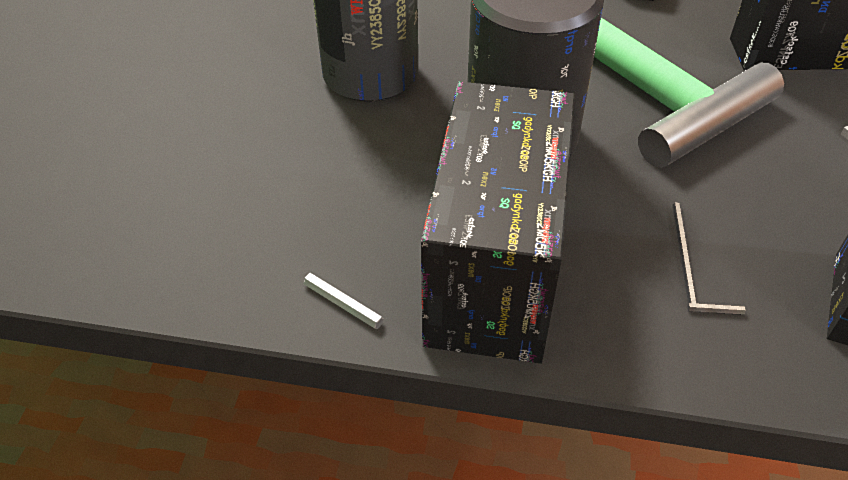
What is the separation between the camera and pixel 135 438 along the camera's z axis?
1.137 metres

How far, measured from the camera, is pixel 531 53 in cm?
44.2

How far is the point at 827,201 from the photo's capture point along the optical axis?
0.496 meters

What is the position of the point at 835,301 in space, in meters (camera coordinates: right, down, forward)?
(0.220, 0.033, 0.435)

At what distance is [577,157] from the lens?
1.716ft

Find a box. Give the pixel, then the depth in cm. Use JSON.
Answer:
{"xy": [497, 222], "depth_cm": 37.1}

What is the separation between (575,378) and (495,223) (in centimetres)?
10.1

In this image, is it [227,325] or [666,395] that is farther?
[227,325]

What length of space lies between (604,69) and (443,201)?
10.15 inches

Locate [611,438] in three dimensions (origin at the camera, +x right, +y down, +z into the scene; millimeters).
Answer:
(260, 276, 1132)

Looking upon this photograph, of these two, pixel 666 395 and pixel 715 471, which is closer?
pixel 666 395

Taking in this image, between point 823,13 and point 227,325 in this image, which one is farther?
point 823,13

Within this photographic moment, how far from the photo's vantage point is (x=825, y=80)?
57.3 cm

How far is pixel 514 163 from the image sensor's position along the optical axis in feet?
1.298

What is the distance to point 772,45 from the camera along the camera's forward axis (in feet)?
1.849

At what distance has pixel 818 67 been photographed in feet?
1.897

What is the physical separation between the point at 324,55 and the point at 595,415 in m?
0.292

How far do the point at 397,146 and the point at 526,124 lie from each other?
0.445ft
